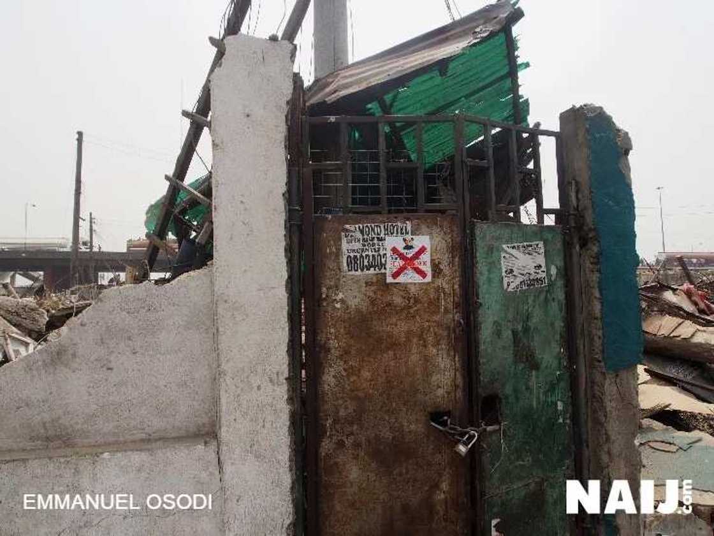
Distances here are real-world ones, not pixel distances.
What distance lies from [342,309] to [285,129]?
1135 millimetres

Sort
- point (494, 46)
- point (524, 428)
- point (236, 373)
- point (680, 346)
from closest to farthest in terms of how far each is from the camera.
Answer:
point (236, 373), point (524, 428), point (494, 46), point (680, 346)

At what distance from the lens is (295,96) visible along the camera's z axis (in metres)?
2.65

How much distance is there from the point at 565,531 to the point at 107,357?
3288 mm

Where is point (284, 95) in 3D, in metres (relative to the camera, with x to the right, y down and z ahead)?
(-0.43, -1.03, 2.60)

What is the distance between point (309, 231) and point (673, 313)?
25.3 ft

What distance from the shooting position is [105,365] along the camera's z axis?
8.45ft

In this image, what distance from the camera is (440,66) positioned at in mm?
3484

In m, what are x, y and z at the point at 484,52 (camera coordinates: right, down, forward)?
(1.12, -1.88, 3.79)

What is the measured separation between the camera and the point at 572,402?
3.15 meters

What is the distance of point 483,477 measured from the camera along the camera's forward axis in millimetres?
2756

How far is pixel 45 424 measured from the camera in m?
2.57

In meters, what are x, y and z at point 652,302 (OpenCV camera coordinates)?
(5.31, 0.62, 7.80)

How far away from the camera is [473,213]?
3.93 metres

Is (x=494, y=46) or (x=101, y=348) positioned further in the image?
(x=494, y=46)

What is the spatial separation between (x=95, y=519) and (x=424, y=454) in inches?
76.6

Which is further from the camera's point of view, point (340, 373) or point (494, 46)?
point (494, 46)

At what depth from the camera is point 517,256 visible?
296 centimetres

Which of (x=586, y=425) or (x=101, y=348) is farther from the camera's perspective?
(x=586, y=425)

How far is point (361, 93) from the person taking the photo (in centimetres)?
325

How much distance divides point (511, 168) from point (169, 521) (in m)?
3.11

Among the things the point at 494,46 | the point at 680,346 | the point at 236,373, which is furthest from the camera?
the point at 680,346

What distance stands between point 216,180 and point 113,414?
153cm
